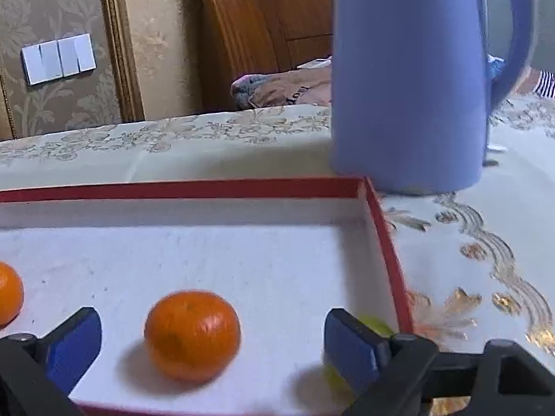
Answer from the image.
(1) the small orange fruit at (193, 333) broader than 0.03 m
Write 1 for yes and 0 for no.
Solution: 1
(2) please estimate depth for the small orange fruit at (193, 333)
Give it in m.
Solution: Close to 0.183 m.
